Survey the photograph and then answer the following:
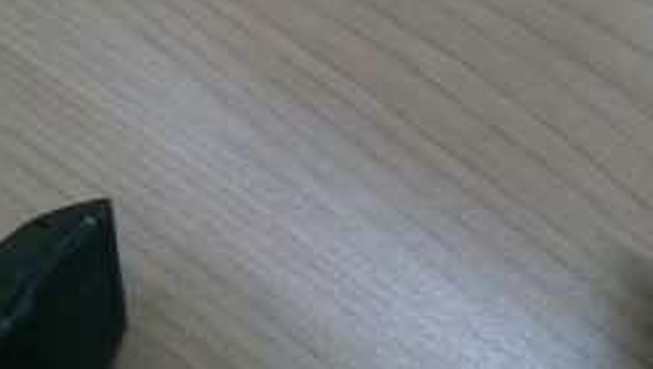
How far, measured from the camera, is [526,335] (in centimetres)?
9.6

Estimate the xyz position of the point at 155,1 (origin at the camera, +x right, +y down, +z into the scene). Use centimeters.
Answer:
(-3.9, -4.2, 13.3)

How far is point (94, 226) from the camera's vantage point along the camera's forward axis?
77mm

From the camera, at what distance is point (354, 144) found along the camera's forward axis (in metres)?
0.114

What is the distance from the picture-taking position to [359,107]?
118 mm

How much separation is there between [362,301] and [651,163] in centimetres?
6.3

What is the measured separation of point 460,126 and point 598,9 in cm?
4.6

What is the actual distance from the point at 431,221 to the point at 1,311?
7.1 centimetres

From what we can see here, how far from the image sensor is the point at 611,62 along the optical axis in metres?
0.121

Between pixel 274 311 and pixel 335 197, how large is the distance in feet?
0.079

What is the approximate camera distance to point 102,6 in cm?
13.3

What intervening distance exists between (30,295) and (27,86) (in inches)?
2.95

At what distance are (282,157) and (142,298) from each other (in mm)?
36

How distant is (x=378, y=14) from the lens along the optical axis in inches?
5.07

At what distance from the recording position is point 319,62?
12.3 cm

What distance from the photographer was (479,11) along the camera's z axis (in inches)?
5.06

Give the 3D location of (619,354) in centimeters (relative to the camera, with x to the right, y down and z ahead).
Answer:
(4.9, 2.8, 9.4)

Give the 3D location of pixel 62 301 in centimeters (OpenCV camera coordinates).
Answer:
(-3.1, 1.4, 6.9)

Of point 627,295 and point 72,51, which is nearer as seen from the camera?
point 627,295

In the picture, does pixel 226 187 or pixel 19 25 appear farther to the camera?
pixel 19 25
